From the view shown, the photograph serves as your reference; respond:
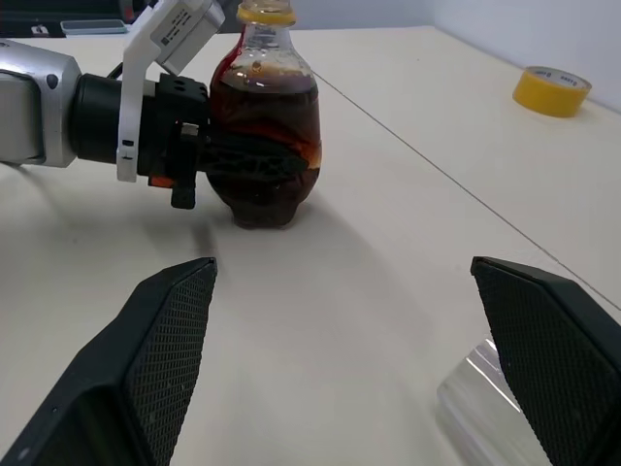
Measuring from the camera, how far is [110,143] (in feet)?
0.72

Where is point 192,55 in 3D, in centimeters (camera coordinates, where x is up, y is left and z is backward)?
(10.4, 6.6, -22.2)

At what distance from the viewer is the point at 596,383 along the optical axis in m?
0.06

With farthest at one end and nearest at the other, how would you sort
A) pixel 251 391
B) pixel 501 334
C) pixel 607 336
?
pixel 251 391
pixel 501 334
pixel 607 336

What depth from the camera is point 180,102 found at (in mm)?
217

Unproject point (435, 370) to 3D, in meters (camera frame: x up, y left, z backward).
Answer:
(-0.077, -0.073, -0.212)

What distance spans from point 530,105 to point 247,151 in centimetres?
49.0

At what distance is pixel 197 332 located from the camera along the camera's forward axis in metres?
0.09

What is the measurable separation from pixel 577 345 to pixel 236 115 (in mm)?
211

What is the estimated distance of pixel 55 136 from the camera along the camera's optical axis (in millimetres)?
210

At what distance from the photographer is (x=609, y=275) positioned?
29.0 centimetres

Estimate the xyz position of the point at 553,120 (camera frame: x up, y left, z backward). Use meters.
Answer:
(0.155, -0.344, -0.521)

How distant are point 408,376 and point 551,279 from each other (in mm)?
149

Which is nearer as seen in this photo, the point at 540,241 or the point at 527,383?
the point at 527,383

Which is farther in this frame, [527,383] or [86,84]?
[86,84]

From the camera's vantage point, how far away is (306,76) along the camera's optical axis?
0.24m

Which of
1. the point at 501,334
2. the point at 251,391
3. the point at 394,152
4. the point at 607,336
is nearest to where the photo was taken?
the point at 607,336

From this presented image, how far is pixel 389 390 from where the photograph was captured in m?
0.20

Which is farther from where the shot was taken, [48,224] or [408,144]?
[408,144]

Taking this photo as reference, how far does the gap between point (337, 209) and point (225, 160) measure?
11.2 centimetres

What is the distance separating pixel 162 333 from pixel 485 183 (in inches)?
14.74

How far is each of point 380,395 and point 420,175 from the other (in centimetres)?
23.6

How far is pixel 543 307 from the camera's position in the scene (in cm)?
7.3
